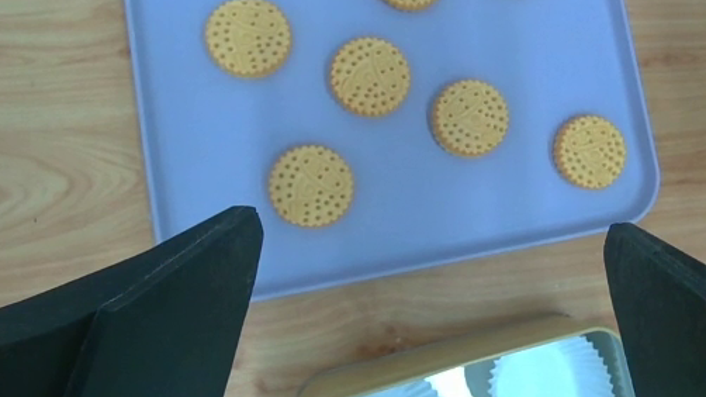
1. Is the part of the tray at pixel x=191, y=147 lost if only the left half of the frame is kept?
No
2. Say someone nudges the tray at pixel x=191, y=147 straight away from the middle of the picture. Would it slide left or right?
Left
